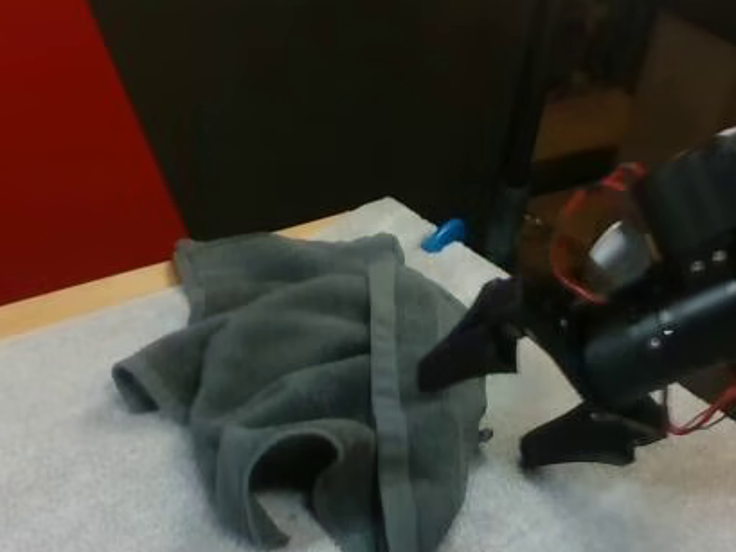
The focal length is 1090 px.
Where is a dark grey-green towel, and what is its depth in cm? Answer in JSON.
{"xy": [288, 376], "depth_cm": 63.0}
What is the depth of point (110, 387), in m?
0.632
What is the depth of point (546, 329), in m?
0.532
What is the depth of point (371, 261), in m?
0.691
